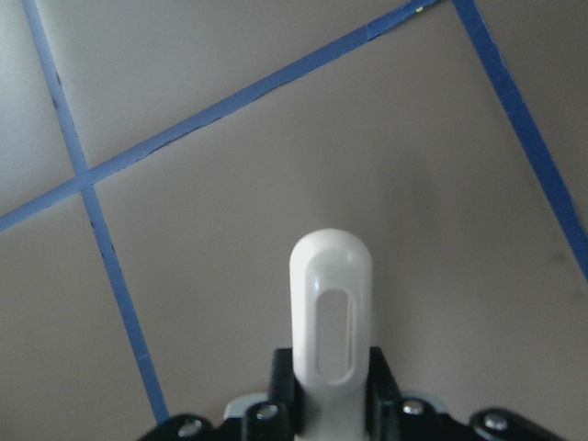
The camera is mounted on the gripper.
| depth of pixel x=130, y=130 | 26.9 cm |
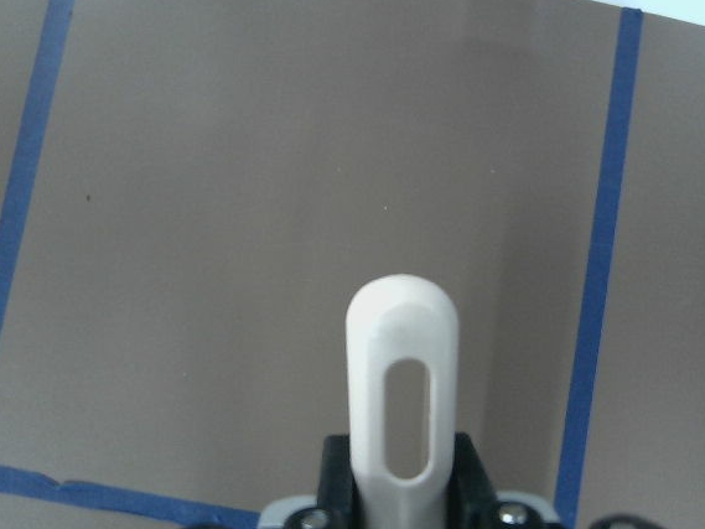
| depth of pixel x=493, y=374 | 23.0 cm |
